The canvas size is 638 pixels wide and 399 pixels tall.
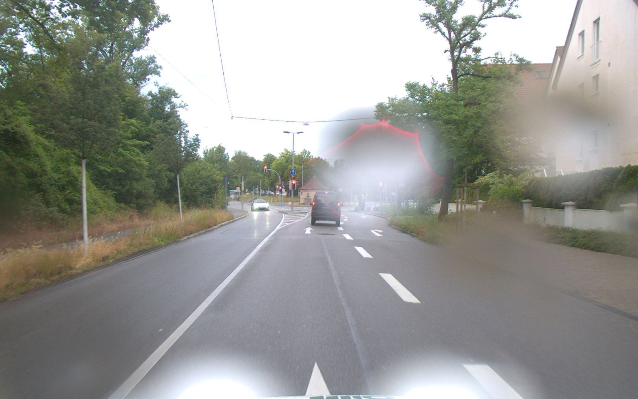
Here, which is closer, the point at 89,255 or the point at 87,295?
the point at 87,295

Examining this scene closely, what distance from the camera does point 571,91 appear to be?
99.8 ft

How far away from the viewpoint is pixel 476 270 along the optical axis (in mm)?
11905

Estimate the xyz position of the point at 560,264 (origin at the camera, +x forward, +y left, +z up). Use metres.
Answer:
(12.88, -5.66, -1.57)

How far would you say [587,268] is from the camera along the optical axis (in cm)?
1224

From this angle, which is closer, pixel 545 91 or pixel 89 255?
pixel 89 255

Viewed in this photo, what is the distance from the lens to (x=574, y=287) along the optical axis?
388 inches

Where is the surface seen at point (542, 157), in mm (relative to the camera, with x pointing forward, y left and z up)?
(38842, -15802, 2649)

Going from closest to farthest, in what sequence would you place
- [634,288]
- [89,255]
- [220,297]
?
[220,297] < [634,288] < [89,255]

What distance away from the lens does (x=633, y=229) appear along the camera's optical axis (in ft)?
53.6

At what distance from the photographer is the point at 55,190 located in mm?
23113

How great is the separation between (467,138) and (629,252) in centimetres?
776

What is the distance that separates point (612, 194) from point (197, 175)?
38.6 meters

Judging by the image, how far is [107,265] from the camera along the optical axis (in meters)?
12.3

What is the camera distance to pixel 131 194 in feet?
109

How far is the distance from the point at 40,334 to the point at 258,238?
42.6ft

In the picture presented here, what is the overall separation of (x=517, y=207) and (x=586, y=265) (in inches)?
482

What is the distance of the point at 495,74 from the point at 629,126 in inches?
243

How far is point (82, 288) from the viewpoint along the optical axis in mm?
9378

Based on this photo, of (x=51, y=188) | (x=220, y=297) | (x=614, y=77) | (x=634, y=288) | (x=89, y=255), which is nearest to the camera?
(x=220, y=297)

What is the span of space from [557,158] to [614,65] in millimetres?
8451

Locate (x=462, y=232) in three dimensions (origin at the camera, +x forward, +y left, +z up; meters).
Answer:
(19.97, -5.14, -1.29)

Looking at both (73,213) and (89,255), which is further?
(73,213)
